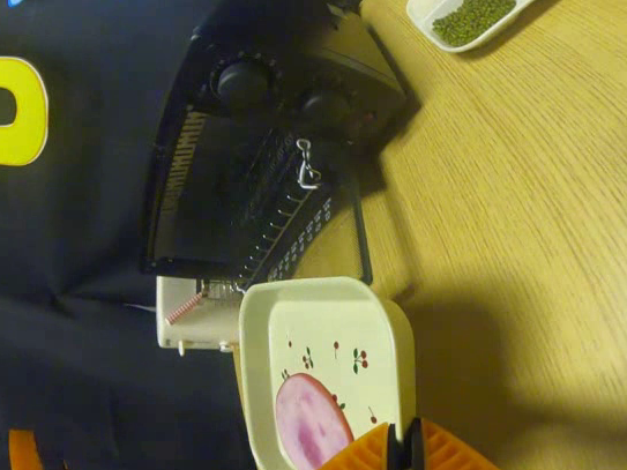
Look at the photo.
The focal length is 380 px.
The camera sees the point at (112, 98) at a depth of 55 centimetres.
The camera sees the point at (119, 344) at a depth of 103 centimetres.
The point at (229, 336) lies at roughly 58 centimetres from the camera.
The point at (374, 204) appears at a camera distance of 33 centimetres.
